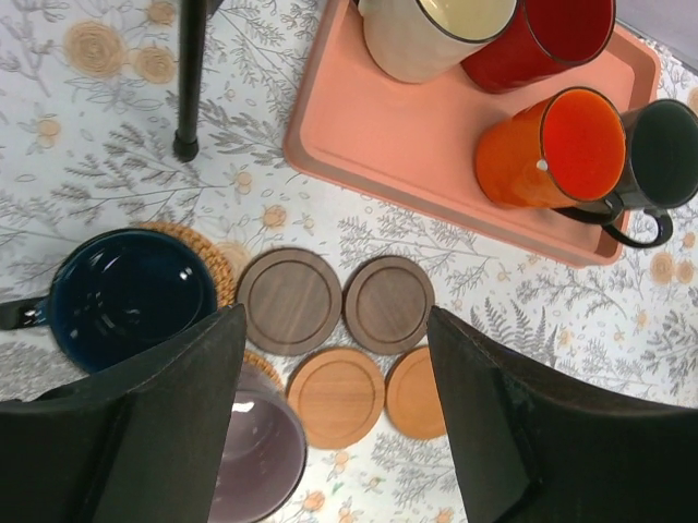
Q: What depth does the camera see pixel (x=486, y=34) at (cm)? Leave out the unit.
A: 29.1
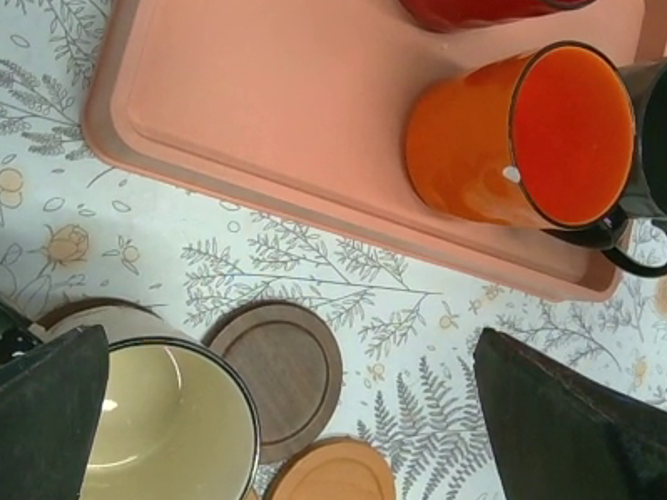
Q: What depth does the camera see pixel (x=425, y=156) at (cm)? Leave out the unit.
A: 34.8
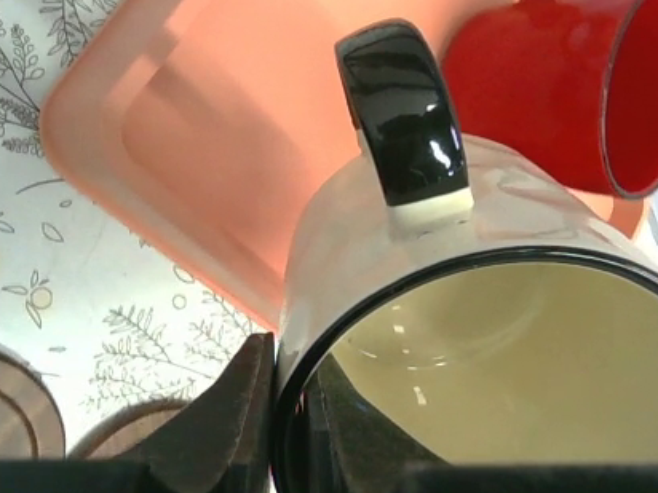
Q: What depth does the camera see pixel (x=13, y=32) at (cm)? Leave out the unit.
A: 19.5
